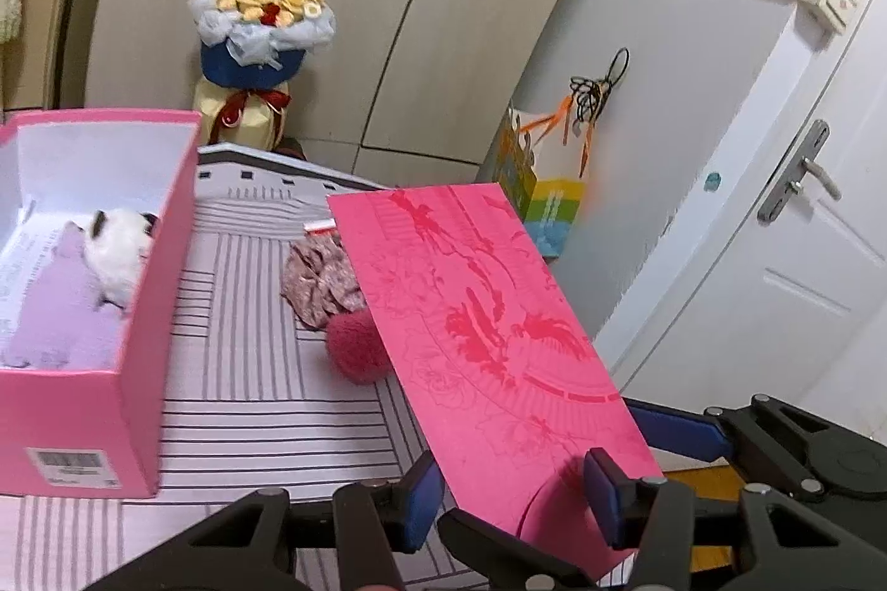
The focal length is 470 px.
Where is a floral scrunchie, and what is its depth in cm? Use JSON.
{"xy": [320, 283], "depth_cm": 34.4}
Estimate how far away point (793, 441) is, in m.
0.160
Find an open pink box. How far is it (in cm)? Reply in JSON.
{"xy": [164, 315], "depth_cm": 25.4}
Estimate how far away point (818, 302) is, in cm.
101.8
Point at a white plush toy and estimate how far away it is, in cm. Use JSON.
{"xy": [117, 255], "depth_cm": 22.9}
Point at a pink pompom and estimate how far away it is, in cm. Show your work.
Pixel: (358, 353)
Endpoints: (341, 314), (369, 385)
Apparent size = √((369 − 341)² + (385 − 314)²) = 76 px
Real size ≈ 5.7 cm
Distance from the camera = focal length × real size / apparent size = 470 × 5.7 / 76 = 35.2 cm
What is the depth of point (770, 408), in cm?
18.2
